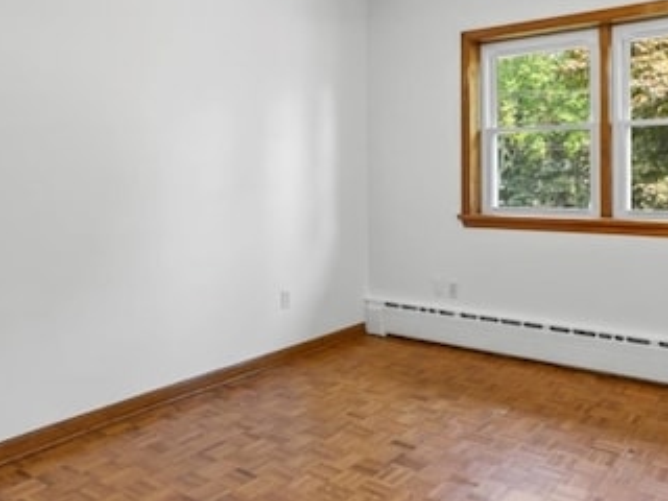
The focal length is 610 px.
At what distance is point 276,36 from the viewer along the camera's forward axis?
3.90 metres

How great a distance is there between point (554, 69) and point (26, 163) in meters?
3.11

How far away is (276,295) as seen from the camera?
4064 mm

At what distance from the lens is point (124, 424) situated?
3207 mm

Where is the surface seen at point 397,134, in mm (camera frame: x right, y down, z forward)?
(494, -888, 4508)

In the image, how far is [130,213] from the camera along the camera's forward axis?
324 centimetres

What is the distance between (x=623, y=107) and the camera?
11.6ft

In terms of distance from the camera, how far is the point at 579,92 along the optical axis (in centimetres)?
372

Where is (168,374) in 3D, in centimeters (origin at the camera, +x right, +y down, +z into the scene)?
(-87, 65, 348)

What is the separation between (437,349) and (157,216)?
210 centimetres

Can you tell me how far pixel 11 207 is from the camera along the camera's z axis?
2798 millimetres

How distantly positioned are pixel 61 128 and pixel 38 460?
146 centimetres

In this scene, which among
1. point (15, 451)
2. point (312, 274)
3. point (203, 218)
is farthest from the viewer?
point (312, 274)

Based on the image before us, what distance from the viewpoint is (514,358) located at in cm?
401

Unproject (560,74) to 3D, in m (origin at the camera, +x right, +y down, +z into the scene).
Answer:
(1.51, -1.17, 3.79)

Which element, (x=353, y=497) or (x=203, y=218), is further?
(x=203, y=218)

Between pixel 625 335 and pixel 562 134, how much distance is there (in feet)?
4.31

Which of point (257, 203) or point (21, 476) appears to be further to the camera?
point (257, 203)

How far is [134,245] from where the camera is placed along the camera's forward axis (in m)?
3.27

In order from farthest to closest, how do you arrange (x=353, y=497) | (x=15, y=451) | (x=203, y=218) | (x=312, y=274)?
(x=312, y=274)
(x=203, y=218)
(x=15, y=451)
(x=353, y=497)

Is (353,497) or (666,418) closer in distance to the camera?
(353,497)

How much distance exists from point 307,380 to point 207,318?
691mm

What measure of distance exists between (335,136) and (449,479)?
8.64 feet
